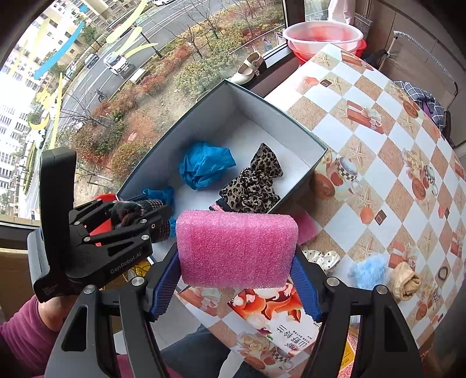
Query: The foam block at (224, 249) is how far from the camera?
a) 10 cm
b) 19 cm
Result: a) 10 cm
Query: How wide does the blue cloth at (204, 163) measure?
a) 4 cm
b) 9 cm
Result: b) 9 cm
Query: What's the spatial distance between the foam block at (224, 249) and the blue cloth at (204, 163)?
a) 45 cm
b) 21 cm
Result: b) 21 cm
